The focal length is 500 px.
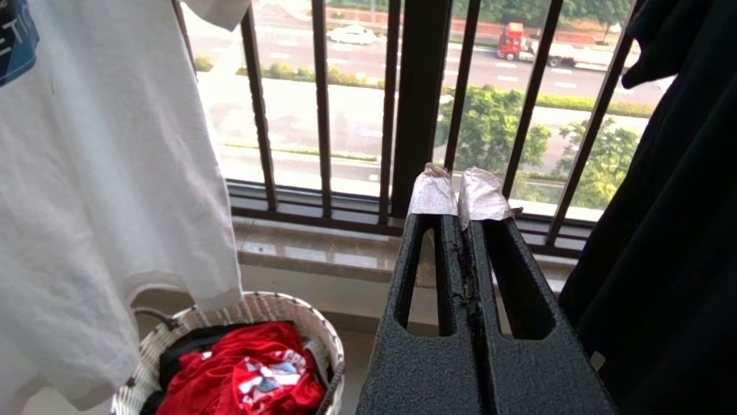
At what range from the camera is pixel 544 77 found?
83.7cm

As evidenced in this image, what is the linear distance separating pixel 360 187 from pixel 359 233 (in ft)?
0.360

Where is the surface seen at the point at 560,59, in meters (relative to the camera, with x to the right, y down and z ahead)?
(0.321, -0.246, 0.806)

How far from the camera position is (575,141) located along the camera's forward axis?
924 mm

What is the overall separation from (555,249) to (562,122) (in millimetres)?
351

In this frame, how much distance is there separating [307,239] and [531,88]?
24.91 inches

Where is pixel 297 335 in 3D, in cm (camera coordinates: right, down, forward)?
(-13.5, 24.7, 99.0)

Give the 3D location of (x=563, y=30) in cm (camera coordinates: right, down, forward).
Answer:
(31.1, -28.2, 76.7)

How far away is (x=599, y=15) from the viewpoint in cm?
73.6

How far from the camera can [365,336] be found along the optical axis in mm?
1369

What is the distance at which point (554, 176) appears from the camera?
1000 mm

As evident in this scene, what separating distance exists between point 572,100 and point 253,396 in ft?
2.412

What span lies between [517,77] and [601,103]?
0.154 metres

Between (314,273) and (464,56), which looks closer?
(464,56)

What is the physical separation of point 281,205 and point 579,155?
2.282 ft

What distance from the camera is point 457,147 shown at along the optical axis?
1.007 metres

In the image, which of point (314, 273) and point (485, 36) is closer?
point (485, 36)

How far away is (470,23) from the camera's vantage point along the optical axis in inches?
30.99

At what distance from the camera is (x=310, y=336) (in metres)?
1.000

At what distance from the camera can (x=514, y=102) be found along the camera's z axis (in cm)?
89.3
